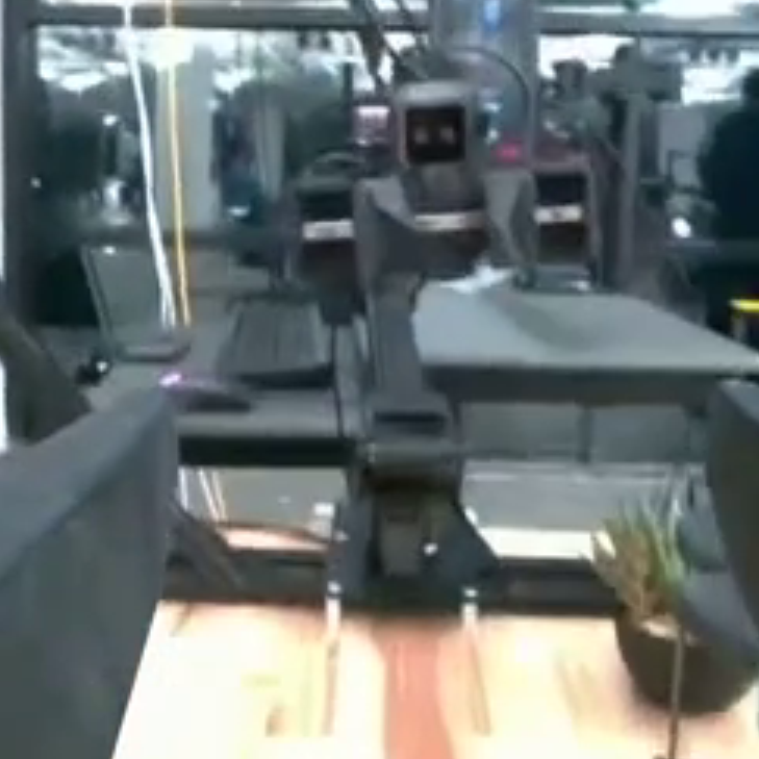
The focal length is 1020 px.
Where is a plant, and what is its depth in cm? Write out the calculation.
Position in the image: (635, 551)
Edges: (630, 506), (644, 620)
Apparent size = sqrt((644 - 630)**2 + (620 - 506)**2) = 115 px
Actual size ~ 7.8 cm
Depth = focal length * actual size / apparent size = 1020 * 7.8 / 115 = 69.2 cm
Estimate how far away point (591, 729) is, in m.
0.637
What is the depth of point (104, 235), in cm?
379.7
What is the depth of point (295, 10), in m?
3.611
